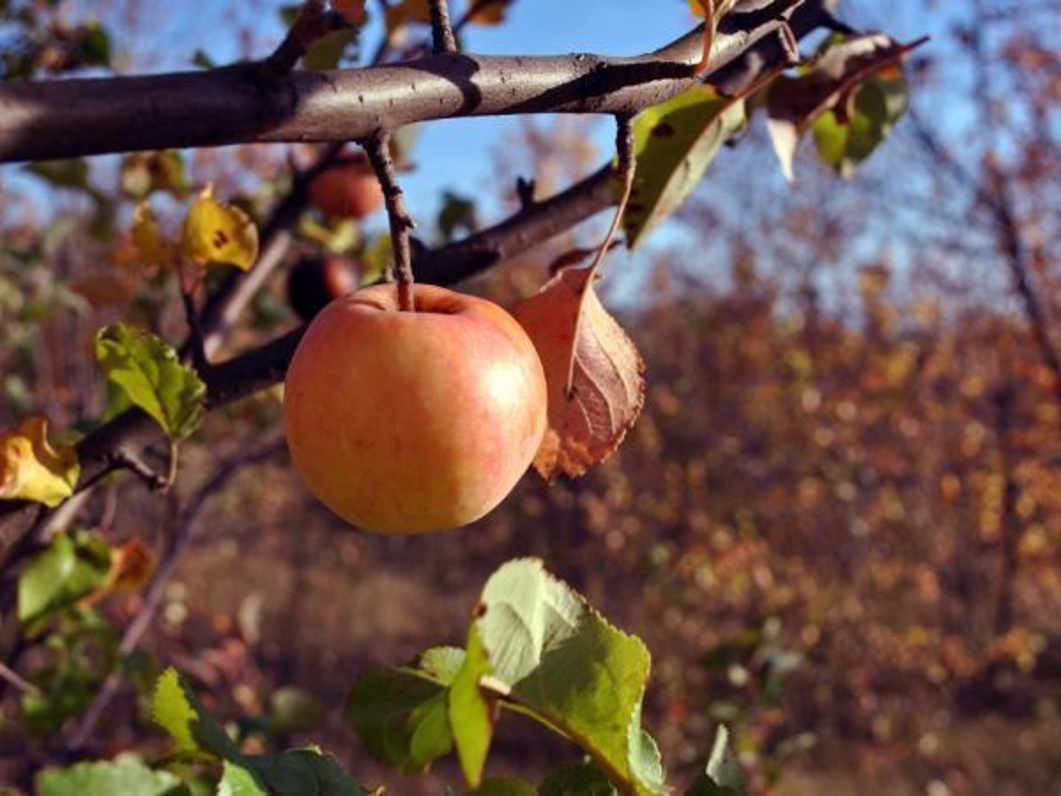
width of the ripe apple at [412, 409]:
2.5 in
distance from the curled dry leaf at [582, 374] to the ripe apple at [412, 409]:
2.8 in
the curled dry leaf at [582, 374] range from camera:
17.6 in
